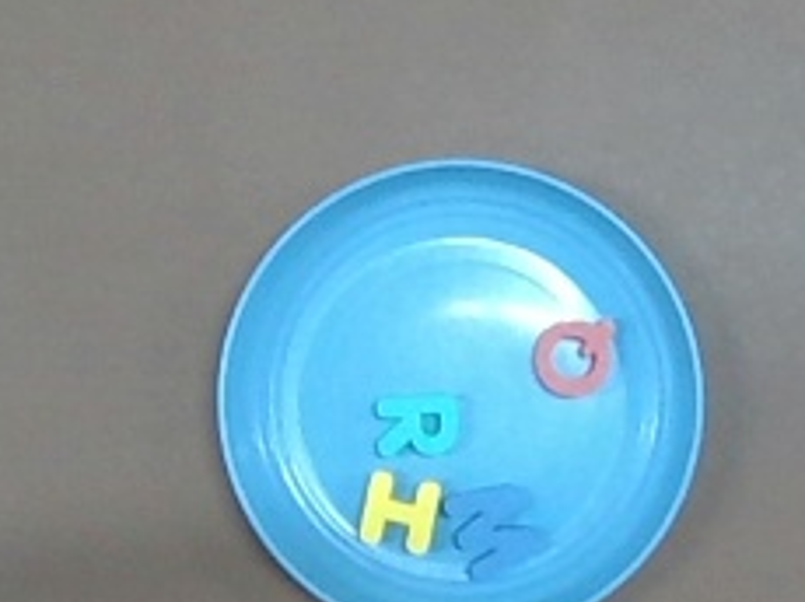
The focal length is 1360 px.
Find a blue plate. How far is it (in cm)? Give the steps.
Location: (463, 404)
Opposite edges: (218, 402), (701, 402)
Size in pixels = 701 - 218 = 483 px
Actual size ≈ 19.7 cm
Distance = focal length * actual size / size in pixels = 1360 * 19.7 / 483 = 55.5 cm
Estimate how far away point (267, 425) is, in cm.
56.1
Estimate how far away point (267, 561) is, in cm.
57.6
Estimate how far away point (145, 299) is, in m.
0.57
